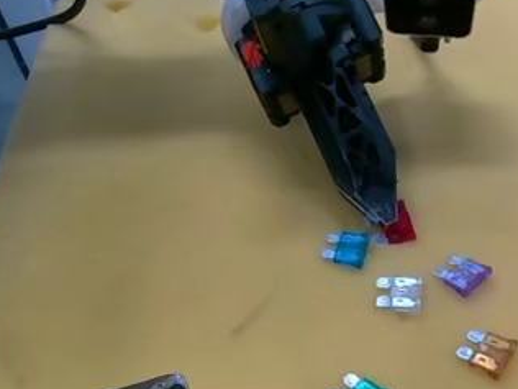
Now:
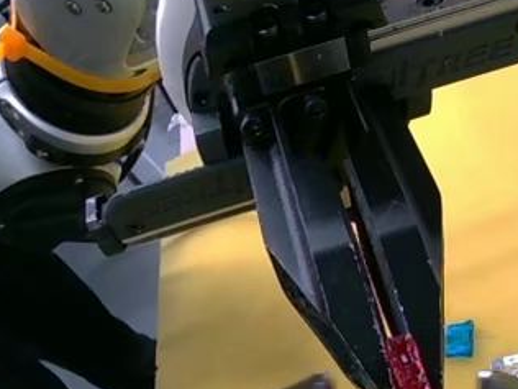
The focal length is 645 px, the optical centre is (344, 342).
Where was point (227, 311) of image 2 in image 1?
[98, 149]
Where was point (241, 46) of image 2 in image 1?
moved
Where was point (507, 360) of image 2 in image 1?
[397, 280]
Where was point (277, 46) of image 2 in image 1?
moved
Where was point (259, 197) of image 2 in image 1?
moved
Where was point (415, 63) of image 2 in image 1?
moved
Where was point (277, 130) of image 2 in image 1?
moved
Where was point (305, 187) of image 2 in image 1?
moved
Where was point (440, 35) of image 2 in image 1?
moved
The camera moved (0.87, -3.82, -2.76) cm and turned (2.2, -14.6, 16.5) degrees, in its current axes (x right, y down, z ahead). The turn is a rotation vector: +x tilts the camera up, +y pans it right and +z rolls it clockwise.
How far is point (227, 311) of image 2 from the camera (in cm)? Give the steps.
In image 1: (98, 149)
Lens distortion: small
Without the rotation = (98, 149) rotated by (-2.2, 14.6, -16.5) degrees = (235, 237)
Shift in y = 237 - 311 = -74 px
Pixels from centre = 237 - 342 = -105 px
Depth = (focal length * move down - pixels from centre * move ahead) / shift = (645 * (-3.82) - (-105) * (-2.76)) / (-74) = (-2463.9 - 289.8) / (-74) = -2753.7 / (-74) = 37.2 cm
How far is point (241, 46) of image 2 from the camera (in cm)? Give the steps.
In image 1: it moved, so can't triangulate
Depth by eye ~ 12.7 cm
